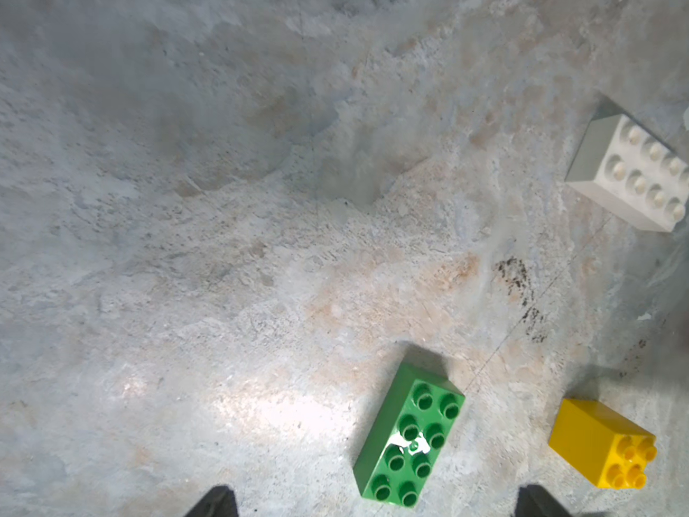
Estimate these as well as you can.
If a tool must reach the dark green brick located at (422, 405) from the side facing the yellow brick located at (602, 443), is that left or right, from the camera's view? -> right
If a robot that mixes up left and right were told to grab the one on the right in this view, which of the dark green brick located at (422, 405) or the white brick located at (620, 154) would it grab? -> the dark green brick
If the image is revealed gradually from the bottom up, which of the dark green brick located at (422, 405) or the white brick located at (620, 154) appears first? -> the dark green brick
